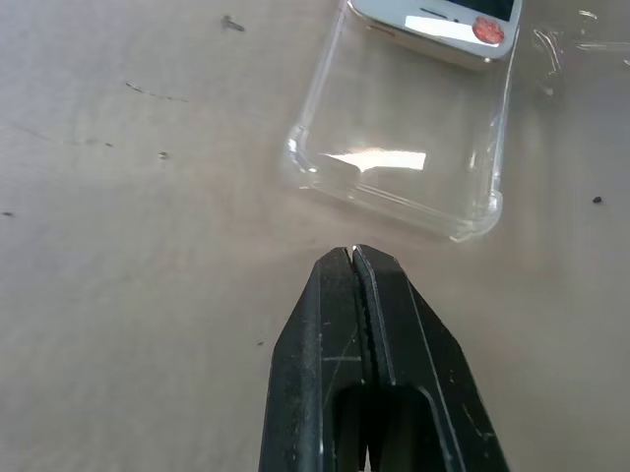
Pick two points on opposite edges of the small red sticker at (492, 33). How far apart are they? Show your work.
True size ≈ 1.1 cm
Endpoints: (474, 24), (503, 39)
Size in pixels = √((503 − 474)² + (39 − 24)²) = 33 px
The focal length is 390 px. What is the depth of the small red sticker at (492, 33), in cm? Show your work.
Depth = focal length × true size ÷ size in pixels = 390 × 1.1 ÷ 33 = 13.0 cm
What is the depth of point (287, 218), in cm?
10.9
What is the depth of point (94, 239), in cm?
9.7
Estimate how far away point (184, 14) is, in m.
0.12
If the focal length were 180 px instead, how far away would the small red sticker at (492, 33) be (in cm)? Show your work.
Depth = focal length × true size ÷ size in pixels = 180 × 1.1 ÷ 33 = 6.0 cm
